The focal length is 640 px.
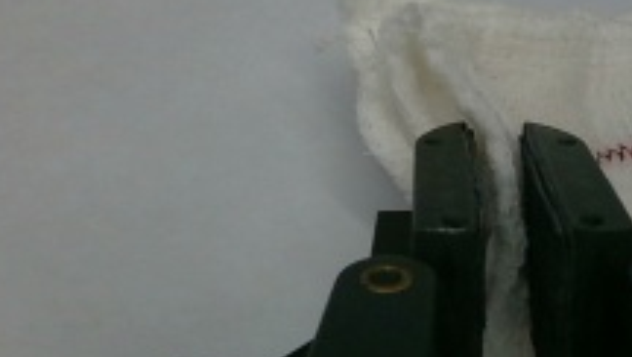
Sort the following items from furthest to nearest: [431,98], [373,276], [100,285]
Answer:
[100,285], [431,98], [373,276]

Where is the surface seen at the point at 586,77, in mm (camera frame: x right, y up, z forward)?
(56, 21, 123)

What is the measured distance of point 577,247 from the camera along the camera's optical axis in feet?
0.226

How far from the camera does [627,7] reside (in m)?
0.143

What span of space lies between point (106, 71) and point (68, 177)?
27mm

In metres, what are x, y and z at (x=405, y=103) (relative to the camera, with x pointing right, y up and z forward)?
(0.016, 0.013, 0.110)

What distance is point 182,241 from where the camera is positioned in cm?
13.6

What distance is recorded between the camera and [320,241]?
131 millimetres

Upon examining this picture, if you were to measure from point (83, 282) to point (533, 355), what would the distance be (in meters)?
0.090

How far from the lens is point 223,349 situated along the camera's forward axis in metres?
0.126

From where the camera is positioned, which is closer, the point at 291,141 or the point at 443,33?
the point at 443,33

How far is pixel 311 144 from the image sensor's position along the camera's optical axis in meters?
0.141

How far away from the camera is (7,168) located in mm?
151

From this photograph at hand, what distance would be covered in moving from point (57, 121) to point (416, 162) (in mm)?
97

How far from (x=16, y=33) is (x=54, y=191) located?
0.047m

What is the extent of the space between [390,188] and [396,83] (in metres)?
0.026

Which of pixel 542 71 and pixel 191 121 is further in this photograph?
pixel 191 121

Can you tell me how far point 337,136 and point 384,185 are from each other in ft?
0.056

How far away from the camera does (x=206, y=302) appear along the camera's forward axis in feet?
0.427

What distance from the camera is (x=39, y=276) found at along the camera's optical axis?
13.8cm

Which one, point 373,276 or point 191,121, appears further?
point 191,121

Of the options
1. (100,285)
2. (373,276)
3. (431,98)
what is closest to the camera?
(373,276)

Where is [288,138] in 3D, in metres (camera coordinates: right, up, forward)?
(-0.005, 0.009, 0.142)
